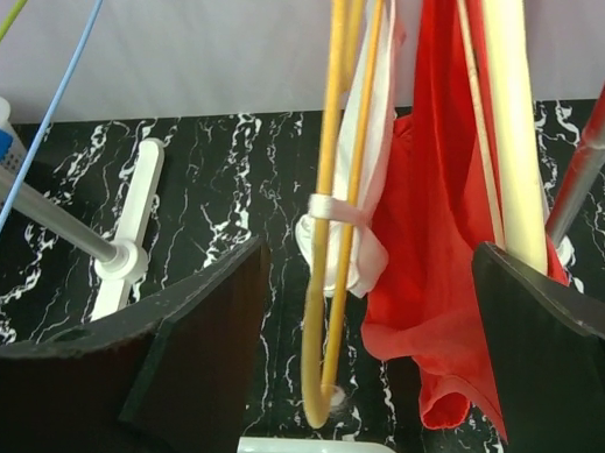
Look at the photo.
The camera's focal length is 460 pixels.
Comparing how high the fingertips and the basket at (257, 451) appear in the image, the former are higher.
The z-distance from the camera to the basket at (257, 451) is 39.6cm.
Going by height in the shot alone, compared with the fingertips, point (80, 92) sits higher.
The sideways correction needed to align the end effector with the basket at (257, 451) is 9.9cm left.
